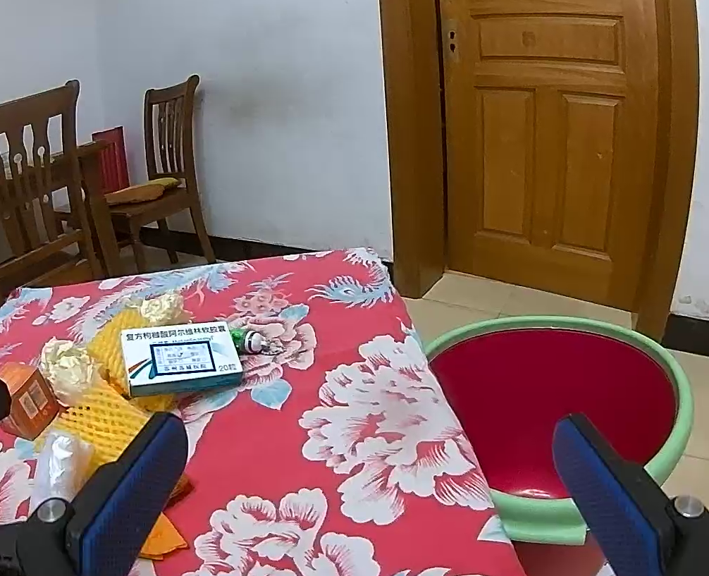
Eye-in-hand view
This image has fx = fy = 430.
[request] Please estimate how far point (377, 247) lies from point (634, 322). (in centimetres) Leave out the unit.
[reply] 99.3
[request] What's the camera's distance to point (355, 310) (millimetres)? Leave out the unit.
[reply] 427
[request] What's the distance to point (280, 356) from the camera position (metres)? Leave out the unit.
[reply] 0.362
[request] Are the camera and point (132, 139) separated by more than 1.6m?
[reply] yes
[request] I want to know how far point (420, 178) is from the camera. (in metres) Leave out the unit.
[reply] 1.488
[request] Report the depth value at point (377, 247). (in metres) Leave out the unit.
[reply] 1.637
